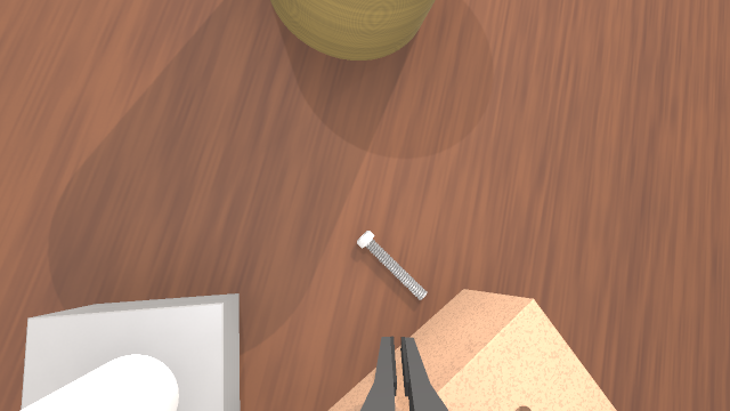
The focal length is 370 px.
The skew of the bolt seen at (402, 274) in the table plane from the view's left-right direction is 43 degrees.
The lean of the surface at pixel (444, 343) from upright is 0 degrees.
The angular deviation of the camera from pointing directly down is 15 degrees.
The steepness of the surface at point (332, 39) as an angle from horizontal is 90 degrees.
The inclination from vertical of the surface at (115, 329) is 90 degrees.
